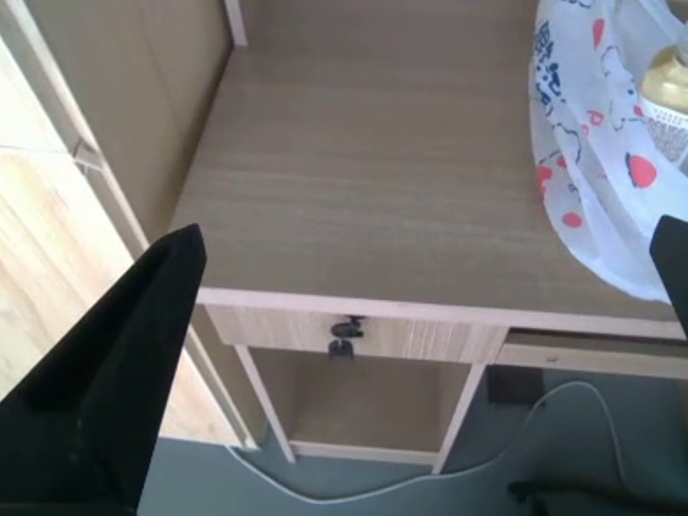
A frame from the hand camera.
1. What's nearer the camera in this picture, the surface at (72, 46) or the surface at (425, 246)?
The surface at (72, 46) is closer.
2. What's nearer the camera in this picture, the surface at (276, 25) or the surface at (429, 394)?
The surface at (276, 25) is closer.
3. What's nearer the camera in this picture, the surface at (397, 448) or the surface at (618, 353)?
The surface at (618, 353) is closer.
